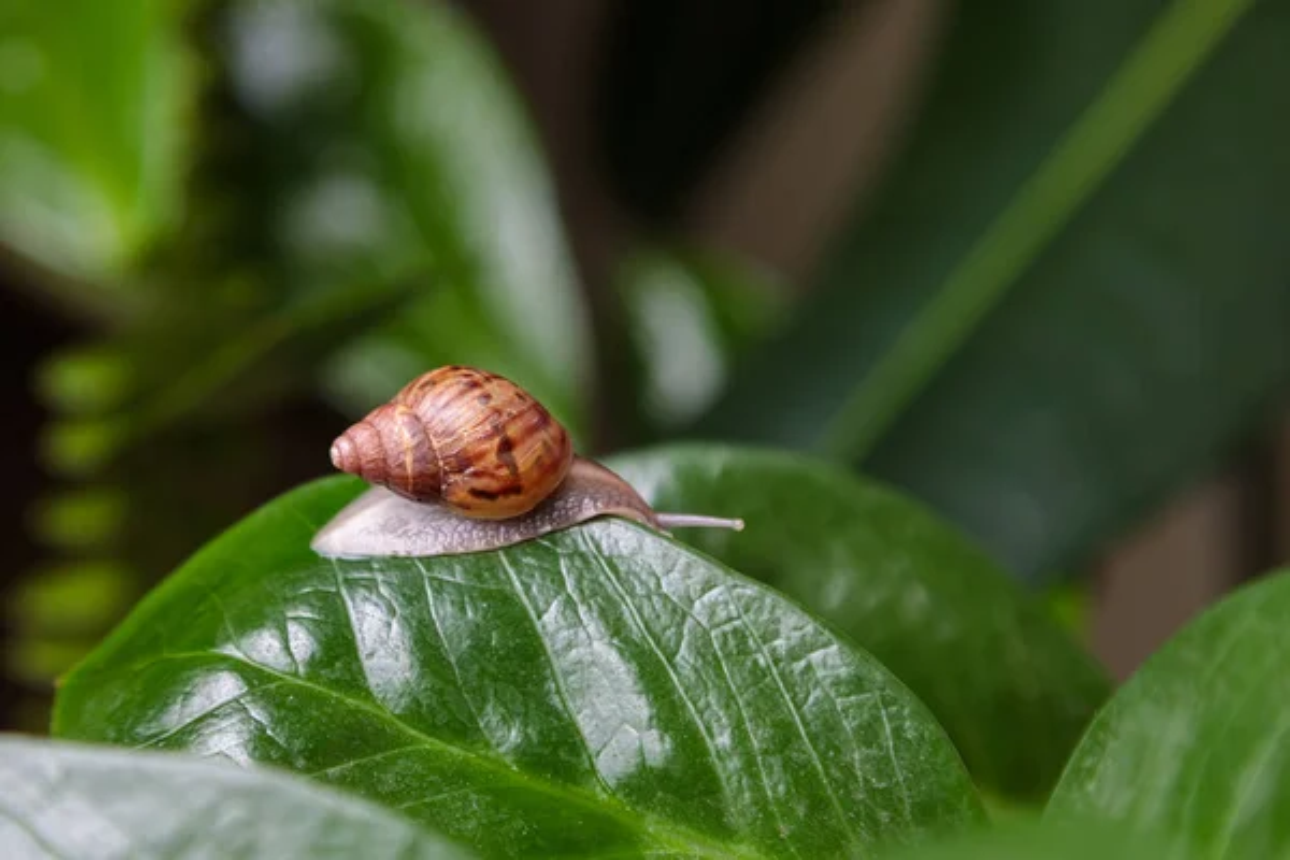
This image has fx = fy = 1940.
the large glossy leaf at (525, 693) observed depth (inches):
7.3
